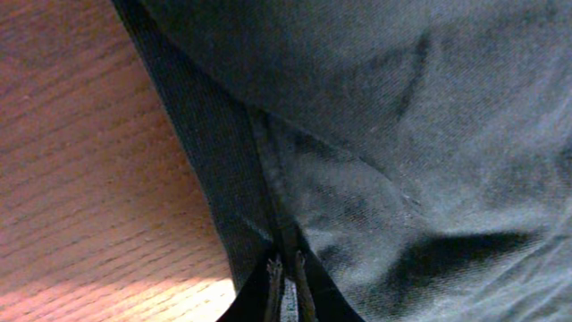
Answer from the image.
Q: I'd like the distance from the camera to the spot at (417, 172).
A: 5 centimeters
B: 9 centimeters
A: B: 9 centimeters
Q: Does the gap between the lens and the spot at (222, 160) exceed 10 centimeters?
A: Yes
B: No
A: B: No
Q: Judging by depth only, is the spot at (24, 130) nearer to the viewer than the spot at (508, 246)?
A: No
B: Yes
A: B: Yes
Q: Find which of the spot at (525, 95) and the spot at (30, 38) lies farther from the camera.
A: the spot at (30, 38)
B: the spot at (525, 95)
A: B: the spot at (525, 95)
